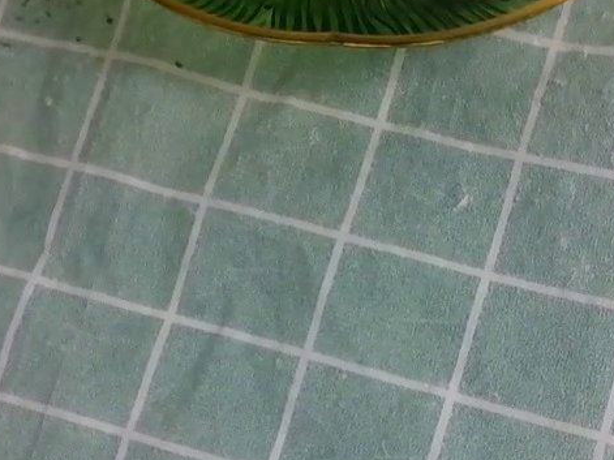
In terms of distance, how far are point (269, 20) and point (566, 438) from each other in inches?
6.52

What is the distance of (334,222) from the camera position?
1.277ft

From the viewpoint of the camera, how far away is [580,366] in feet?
1.17

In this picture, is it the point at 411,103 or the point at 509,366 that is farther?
the point at 411,103

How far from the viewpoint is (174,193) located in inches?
15.89

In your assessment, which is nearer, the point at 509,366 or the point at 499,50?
the point at 509,366

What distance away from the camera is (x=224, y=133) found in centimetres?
40.7

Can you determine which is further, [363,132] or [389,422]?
[363,132]

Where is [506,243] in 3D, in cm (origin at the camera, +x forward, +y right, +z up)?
(37.5, 6.4, -0.4)

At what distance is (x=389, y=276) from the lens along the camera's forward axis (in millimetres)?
380

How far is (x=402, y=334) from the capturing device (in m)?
0.37

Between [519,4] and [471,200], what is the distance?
0.06 metres

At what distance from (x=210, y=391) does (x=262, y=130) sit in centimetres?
9.0

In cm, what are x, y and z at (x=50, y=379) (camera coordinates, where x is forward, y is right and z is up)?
(39.3, -8.4, -4.9)

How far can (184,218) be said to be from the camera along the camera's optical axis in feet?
1.31

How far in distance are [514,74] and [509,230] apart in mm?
53

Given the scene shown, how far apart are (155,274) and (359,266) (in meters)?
0.07

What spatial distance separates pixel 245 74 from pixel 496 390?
13.9 cm

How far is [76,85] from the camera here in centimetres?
42.4

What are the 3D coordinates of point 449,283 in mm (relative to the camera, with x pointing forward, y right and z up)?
(375, 45, -17)

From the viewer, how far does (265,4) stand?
0.40 meters
